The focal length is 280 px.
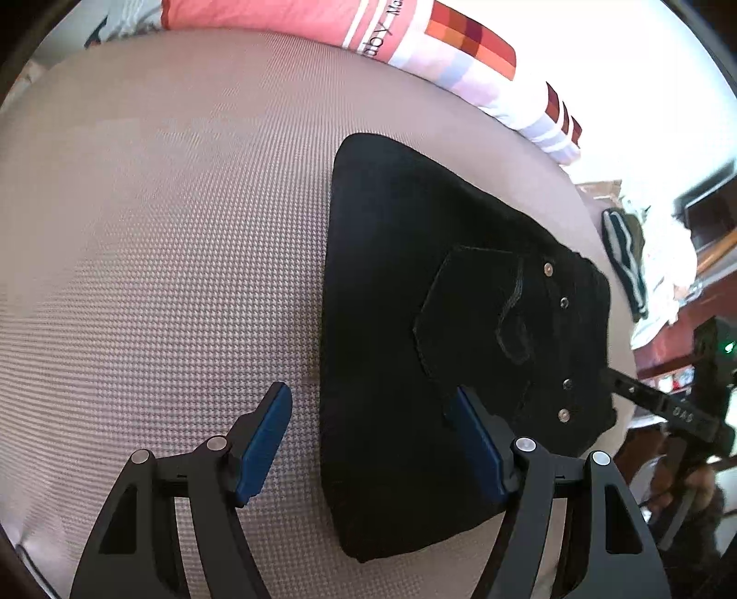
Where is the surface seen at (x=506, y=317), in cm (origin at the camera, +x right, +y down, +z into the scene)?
(8.7, 0.4, 16.5)

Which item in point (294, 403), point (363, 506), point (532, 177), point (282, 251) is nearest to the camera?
point (363, 506)

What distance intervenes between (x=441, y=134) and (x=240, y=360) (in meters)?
0.33

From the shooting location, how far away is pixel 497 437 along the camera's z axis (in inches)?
2.80

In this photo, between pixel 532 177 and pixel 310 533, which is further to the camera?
pixel 532 177

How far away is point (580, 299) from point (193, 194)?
0.986ft

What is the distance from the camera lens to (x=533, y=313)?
0.18m

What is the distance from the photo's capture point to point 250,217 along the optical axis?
0.16 meters

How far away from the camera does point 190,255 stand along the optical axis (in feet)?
0.44

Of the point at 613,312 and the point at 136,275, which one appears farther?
the point at 613,312

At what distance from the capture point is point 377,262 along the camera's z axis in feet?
0.46

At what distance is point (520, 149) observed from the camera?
420mm

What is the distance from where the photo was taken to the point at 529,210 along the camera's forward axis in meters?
0.33

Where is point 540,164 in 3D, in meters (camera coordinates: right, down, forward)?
(0.353, -0.301, 0.450)

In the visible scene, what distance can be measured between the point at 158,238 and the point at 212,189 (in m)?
0.05

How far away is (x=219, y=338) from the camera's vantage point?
0.423 feet

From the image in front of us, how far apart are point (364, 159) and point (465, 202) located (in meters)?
0.07

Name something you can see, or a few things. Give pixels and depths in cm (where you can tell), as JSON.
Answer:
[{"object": "folded pants", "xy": [392, 346], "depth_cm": 13.4}, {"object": "pillow", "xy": [286, 18]}, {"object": "bed", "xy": [161, 230], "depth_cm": 12.9}]
